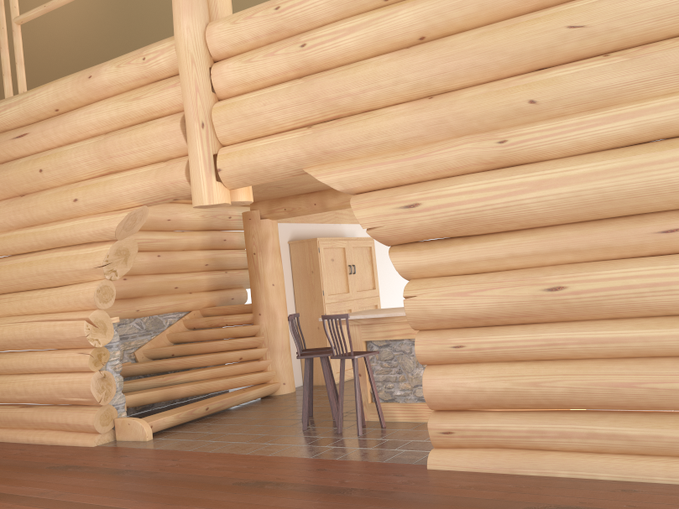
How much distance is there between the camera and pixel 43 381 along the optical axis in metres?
9.37

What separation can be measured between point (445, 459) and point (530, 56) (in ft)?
11.1

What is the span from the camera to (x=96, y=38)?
11.9m

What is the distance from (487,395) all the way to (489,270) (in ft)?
3.40

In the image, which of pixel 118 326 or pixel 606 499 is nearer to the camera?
pixel 606 499

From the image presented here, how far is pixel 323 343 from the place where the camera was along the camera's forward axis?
12075 mm

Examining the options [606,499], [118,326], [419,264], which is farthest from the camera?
[118,326]

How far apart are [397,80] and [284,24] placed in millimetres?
1449

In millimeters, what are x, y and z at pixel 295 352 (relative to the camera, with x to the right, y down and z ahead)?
(-734, 1622, 12246)

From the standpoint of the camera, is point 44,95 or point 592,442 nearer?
point 592,442

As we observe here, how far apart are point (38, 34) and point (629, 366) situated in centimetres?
957

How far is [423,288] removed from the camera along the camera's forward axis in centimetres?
641

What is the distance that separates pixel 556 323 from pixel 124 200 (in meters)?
5.07

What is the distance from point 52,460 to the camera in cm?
826

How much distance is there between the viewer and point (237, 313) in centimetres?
1207

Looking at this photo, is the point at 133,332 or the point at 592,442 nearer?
the point at 592,442

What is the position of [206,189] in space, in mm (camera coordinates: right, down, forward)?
(-1361, -671, 7675)

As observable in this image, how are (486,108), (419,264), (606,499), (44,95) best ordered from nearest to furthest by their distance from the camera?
(606,499) < (486,108) < (419,264) < (44,95)

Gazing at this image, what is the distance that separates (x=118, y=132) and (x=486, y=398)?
5.15 metres

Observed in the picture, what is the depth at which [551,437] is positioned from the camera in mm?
5811

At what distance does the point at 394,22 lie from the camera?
21.6 feet

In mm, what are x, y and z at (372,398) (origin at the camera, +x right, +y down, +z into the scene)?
(388, 1711, 8771)

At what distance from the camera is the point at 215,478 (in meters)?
6.74
